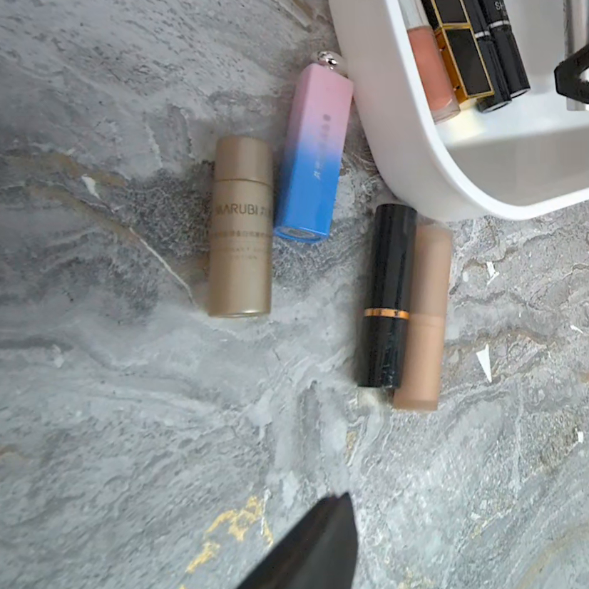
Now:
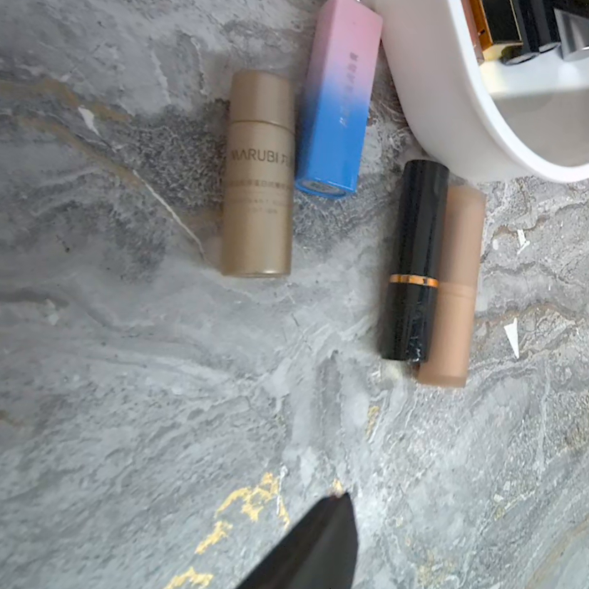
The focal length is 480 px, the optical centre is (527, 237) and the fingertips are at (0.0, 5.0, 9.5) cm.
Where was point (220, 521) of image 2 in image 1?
[209, 542]
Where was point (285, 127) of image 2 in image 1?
[264, 183]
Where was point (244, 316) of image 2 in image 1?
[230, 353]
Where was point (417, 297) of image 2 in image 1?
[389, 329]
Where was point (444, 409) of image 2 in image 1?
[419, 433]
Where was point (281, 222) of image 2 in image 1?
[261, 266]
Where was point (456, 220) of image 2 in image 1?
[424, 258]
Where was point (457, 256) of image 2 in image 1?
[426, 290]
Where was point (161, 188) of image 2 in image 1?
[154, 242]
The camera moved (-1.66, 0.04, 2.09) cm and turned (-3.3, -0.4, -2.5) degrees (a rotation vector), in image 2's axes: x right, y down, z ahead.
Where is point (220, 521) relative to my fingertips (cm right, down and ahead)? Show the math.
Same point in image 1: (209, 542)
Lens distortion: small, but non-square pixels can throw off triangulation
Depth ≈ 15.2 cm
Right of the camera ≈ -9.7 cm
Down from the camera ≈ 8.4 cm
Offset = (right, down, depth) - fingertips = (-9.7, 8.4, 15.2) - (0.0, 5.0, 9.5) = (-9.7, 3.4, 5.7) cm
If I closed now, would that point be between the fingertips? no
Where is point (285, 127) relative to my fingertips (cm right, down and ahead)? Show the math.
Same point in image 1: (264, 183)
Lens distortion: small, but non-square pixels can throw off triangulation
Depth ≈ 16.1 cm
Right of the camera ≈ -8.1 cm
Down from the camera ≈ -3.4 cm
Offset = (right, down, depth) - fingertips = (-8.1, -3.4, 16.1) - (0.0, 5.0, 9.5) = (-8.1, -8.4, 6.6) cm
If I closed now, would that point be between the fingertips? no
